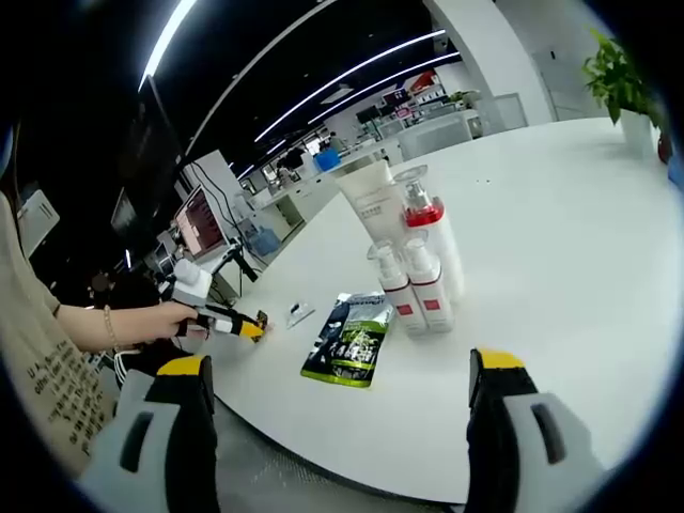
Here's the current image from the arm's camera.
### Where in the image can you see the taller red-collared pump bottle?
426,226

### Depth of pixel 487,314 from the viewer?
Somewhere near 20.6 cm.

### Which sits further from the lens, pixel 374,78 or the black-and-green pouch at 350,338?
Pixel 374,78.

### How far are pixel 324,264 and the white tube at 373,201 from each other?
Approximately 32.5 cm.

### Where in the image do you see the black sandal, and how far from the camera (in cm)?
I can't tell, because I don't see any black sandal.

